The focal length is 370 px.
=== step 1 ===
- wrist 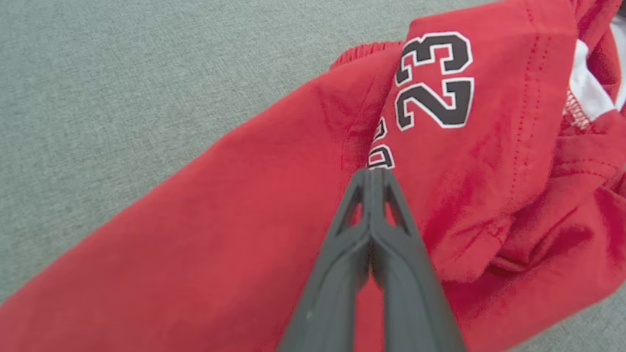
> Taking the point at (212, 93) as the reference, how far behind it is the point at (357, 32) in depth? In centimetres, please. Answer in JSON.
{"estimate_cm": 3.9}
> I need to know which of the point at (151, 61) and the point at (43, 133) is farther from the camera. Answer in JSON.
{"estimate": "point at (151, 61)"}
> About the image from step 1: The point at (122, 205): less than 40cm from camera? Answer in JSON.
{"estimate": true}
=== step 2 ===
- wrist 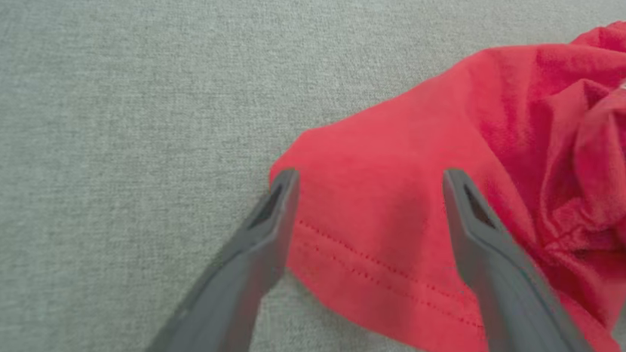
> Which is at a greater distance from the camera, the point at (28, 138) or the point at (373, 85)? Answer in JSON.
{"estimate": "point at (373, 85)"}
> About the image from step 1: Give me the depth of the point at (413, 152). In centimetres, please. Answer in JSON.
{"estimate_cm": 12.1}
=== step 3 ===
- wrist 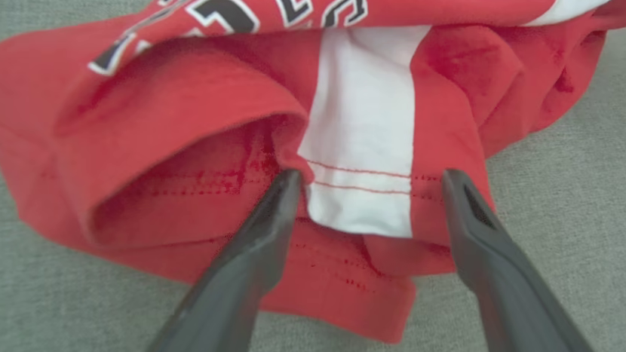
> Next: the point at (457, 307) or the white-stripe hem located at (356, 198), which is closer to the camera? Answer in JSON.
{"estimate": "white-stripe hem located at (356, 198)"}
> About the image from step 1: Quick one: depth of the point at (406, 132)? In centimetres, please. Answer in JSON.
{"estimate_cm": 12.2}
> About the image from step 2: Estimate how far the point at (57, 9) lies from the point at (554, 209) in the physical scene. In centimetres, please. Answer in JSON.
{"estimate_cm": 22.2}
